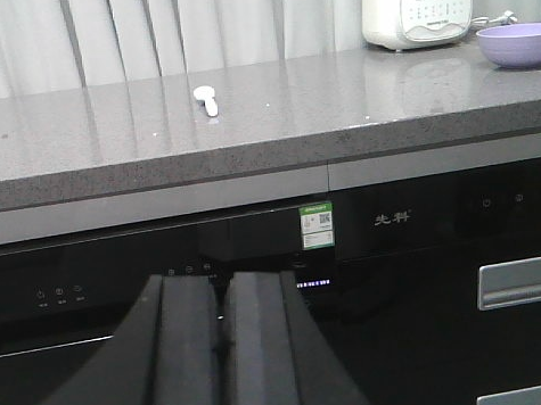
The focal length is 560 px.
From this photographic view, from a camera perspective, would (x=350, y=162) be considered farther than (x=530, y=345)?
No

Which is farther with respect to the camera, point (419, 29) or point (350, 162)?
point (419, 29)

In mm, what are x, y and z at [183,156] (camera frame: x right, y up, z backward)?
(-111, 59, -716)

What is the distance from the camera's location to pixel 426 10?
1.154 m

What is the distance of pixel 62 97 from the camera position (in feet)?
3.853

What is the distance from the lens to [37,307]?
74.8 centimetres

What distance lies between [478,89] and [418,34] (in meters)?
0.366

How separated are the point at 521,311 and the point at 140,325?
918mm

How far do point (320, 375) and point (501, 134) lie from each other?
77.3cm

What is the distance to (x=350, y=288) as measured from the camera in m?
0.844

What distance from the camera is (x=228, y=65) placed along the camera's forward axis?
1333 mm

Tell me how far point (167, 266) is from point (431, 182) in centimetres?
38.0

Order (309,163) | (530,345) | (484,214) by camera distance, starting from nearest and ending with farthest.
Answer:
1. (309,163)
2. (484,214)
3. (530,345)

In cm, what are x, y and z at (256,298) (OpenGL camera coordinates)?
(-0.3, -1.7, -10.3)

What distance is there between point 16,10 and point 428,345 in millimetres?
1068

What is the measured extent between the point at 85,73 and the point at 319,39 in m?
0.553

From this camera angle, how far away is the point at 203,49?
50.67 inches

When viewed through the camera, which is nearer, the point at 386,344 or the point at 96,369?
the point at 96,369

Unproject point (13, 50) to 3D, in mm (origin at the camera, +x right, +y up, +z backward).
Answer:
(-585, 346, -1227)

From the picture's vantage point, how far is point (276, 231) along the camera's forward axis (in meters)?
0.779

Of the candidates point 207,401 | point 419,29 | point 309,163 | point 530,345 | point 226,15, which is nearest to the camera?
point 207,401

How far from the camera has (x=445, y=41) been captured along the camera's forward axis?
3.904 feet

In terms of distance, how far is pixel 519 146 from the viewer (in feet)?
2.632
